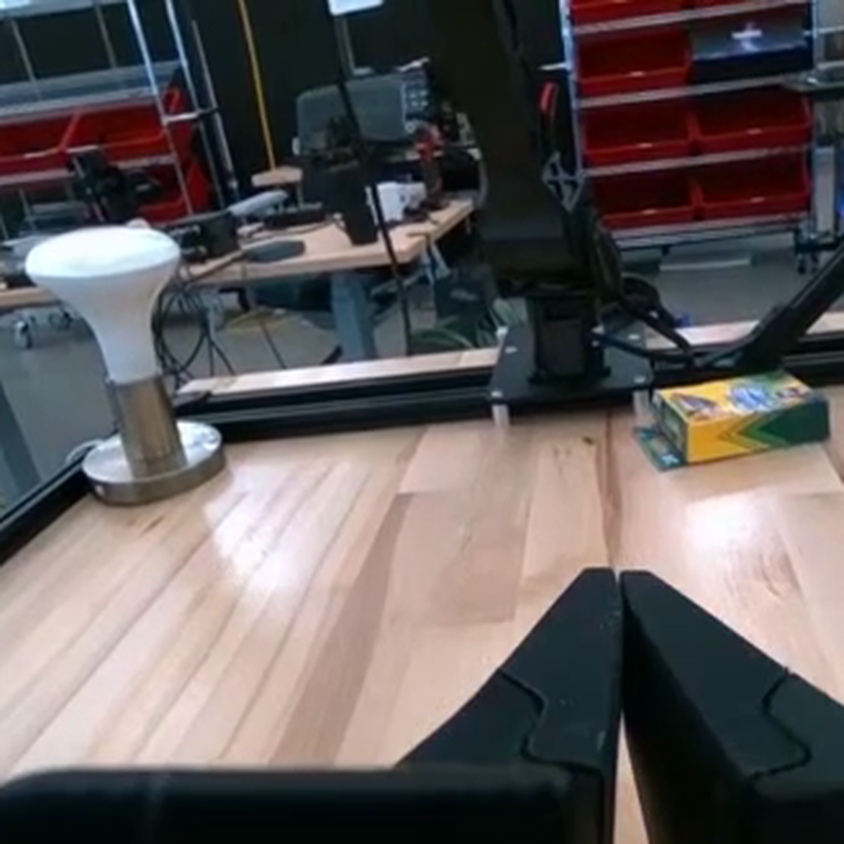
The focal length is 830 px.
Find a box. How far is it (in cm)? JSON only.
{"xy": [747, 414], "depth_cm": 52.9}
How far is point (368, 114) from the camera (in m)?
2.478
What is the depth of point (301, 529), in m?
0.519
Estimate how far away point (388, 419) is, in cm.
66.1
